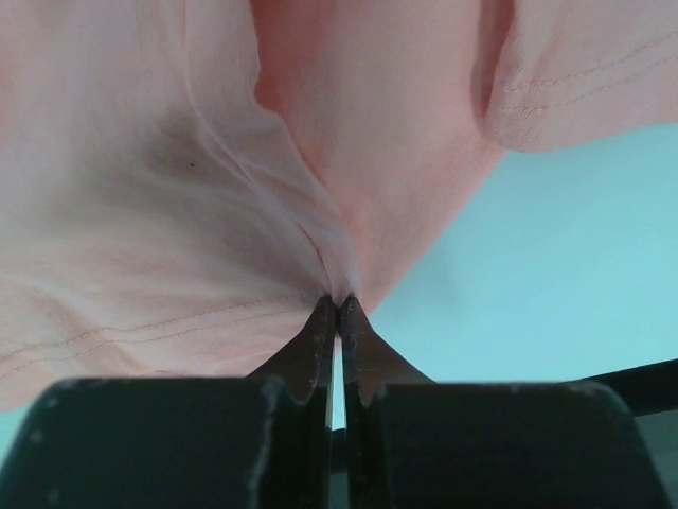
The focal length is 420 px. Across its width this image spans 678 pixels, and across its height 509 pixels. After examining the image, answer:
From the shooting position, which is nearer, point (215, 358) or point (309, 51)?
point (309, 51)

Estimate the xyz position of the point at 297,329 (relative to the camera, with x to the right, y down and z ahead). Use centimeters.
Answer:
(-1.6, 2.9, 15.5)

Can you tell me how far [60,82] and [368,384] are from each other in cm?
10.6

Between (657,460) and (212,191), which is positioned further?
(657,460)

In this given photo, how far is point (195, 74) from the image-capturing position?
3.88 inches

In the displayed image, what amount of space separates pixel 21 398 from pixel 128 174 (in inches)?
5.29

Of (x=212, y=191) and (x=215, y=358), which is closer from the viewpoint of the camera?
(x=212, y=191)

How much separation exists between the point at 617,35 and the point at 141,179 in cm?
12.6

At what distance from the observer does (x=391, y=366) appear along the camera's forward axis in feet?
0.28

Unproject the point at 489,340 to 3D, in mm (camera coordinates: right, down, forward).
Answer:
(60, 36, 165)

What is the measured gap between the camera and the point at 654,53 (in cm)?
9.9

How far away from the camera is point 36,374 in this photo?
0.17m

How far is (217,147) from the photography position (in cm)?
11.0

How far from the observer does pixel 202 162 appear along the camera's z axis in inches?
4.49

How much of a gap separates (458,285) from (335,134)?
72 millimetres

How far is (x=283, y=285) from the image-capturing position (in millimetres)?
143

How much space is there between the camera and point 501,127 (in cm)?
10.7

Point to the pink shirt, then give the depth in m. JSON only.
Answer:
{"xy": [159, 213], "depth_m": 0.127}
